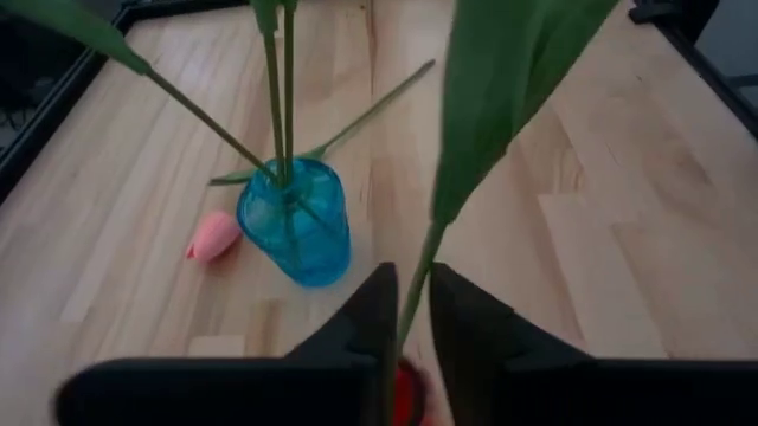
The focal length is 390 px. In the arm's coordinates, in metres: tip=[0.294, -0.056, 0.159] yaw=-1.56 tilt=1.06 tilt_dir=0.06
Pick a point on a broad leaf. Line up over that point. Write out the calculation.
Broad leaf: at (98, 34)
Spot straight below the gripper: (423, 421)
Error right in the picture: about -0.135 m
Error up in the picture: about 0.117 m
Picture right, in the arm's axes = (cos(yaw), sin(yaw)) = (cos(-1.56), sin(-1.56)) = (0.011, -1.000)
Picture up, in the arm's axes = (-sin(yaw), cos(yaw)) = (1.000, 0.011)
Move = error right * picture right + error up * picture up = -0.135 * (0.011, -1.000) + 0.117 * (1.000, 0.011) = (0.116, 0.136) m
New position = tip + move = (0.294, -0.056) + (0.116, 0.136) = (0.410, 0.080) m
Distance to move = sqrt(0.116^2 + 0.136^2) = 0.179 m
Lined up before moving (within 0.02 m)? 0.179 >= 0.02, so no
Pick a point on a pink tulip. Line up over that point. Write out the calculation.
Pink tulip: at (217, 232)
Spot straight below the gripper: (423, 421)
Error right in the picture: about -0.160 m
Error up in the picture: about 0.142 m
Picture right, in the arm's axes = (cos(yaw), sin(yaw)) = (cos(-1.56), sin(-1.56)) = (0.011, -1.000)
Picture up, in the arm's axes = (-sin(yaw), cos(yaw)) = (1.000, 0.011)
Move = error right * picture right + error up * picture up = -0.160 * (0.011, -1.000) + 0.142 * (1.000, 0.011) = (0.140, 0.162) m
New position = tip + move = (0.294, -0.056) + (0.140, 0.162) = (0.434, 0.106) m
Distance to move = sqrt(0.140^2 + 0.162^2) = 0.214 m
Lined up before moving (within 0.02 m)? 0.214 >= 0.02, so no
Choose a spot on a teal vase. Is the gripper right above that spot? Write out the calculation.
Teal vase: at (293, 217)
Spot straight below the gripper: (423, 421)
Error right in the picture: about -0.074 m
Error up in the picture: about 0.101 m
Picture right, in the arm's axes = (cos(yaw), sin(yaw)) = (cos(-1.56), sin(-1.56)) = (0.011, -1.000)
Picture up, in the arm's axes = (-sin(yaw), cos(yaw)) = (1.000, 0.011)
Move = error right * picture right + error up * picture up = -0.074 * (0.011, -1.000) + 0.101 * (1.000, 0.011) = (0.100, 0.075) m
New position = tip + move = (0.294, -0.056) + (0.100, 0.075) = (0.394, 0.019) m
Distance to move = sqrt(0.100^2 + 0.075^2) = 0.125 m
Lined up (within 0.02 m)? 0.125 >= 0.02, so no
